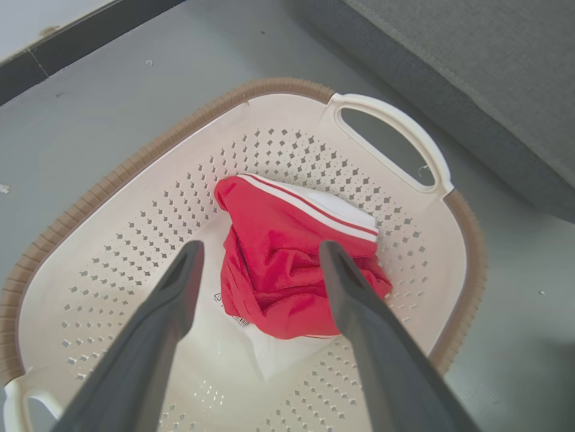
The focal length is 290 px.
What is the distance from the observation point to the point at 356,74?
0.44 m

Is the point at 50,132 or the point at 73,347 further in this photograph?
the point at 50,132

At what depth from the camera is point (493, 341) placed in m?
0.34

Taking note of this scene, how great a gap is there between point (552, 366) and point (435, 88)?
0.35 m

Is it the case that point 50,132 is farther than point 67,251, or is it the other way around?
point 50,132

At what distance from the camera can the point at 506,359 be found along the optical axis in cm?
33.9

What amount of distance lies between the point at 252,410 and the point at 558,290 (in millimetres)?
408

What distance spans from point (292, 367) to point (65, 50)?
466 mm

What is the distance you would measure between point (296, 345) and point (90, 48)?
0.46 m

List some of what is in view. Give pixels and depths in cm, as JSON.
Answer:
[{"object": "basket", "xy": [137, 162], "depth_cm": 18.2}, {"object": "garment", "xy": [281, 264], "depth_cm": 23.5}]

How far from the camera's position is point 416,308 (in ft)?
0.75

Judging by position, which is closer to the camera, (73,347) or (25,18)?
(73,347)

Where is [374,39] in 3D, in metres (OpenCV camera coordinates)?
(0.098, -0.199, 0.327)

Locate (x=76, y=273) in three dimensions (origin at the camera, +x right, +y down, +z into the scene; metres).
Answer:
(-0.144, 0.040, 0.188)

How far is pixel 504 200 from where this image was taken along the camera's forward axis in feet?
1.36

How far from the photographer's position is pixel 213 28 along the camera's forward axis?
429 millimetres

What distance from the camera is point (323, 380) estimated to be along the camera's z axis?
258 mm

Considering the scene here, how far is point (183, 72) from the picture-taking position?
391mm
